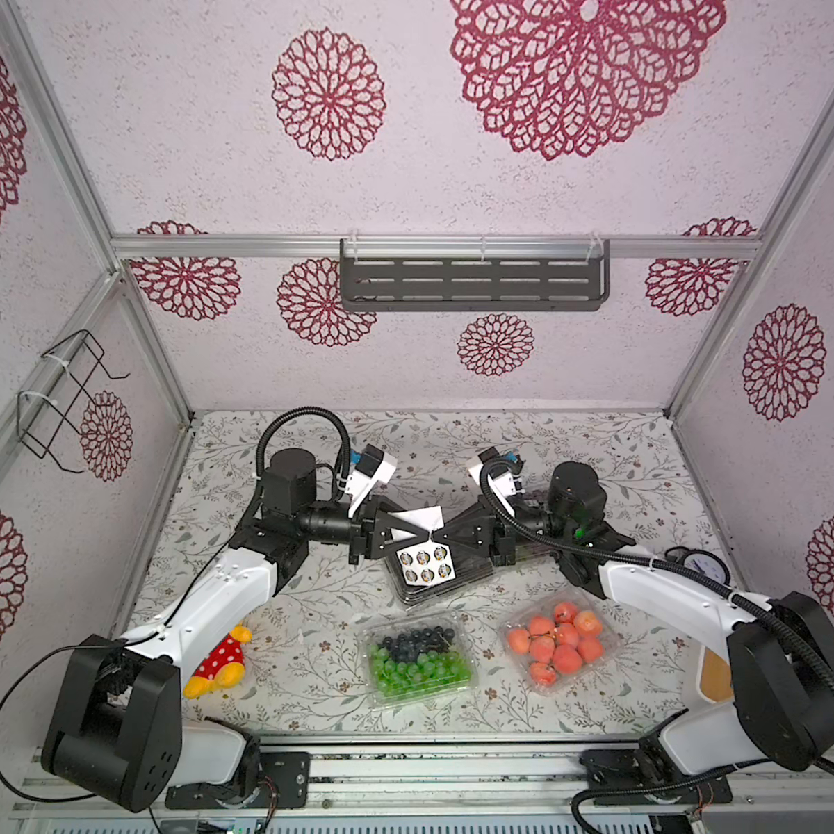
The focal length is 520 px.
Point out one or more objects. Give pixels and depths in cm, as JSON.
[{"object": "green grape blueberry clamshell box", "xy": [413, 661], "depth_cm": 82.4}]
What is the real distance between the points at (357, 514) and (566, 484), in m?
0.263
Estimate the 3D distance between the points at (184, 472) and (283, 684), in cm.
53.3
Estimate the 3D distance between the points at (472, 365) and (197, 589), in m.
0.833
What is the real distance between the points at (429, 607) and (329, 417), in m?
0.467
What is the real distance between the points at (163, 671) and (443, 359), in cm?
89.7
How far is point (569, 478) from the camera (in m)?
0.640
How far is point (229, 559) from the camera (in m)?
0.584
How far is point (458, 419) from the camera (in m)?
1.236
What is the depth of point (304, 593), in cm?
94.8
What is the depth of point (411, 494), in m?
1.091
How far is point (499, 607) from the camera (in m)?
0.933
